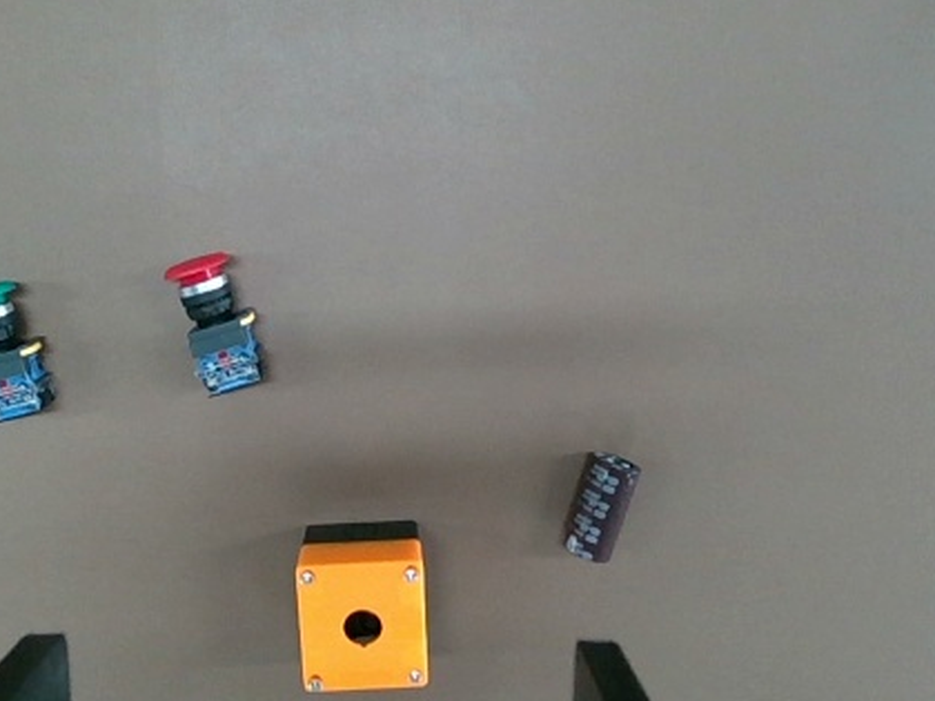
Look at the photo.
Q1. which way does the red cap located at column 199, row 268 need to move to get to the orange box located at column 359, row 568? left or right?
A1. right

Q2. Is the 4.4 cm opening of the gripper too small for the orange box located at column 359, row 568?
A2. yes

Q3. To reach the red cap located at column 199, row 268, which vertical direction in the picture must the orange box located at column 359, row 568 travel?
A3. up

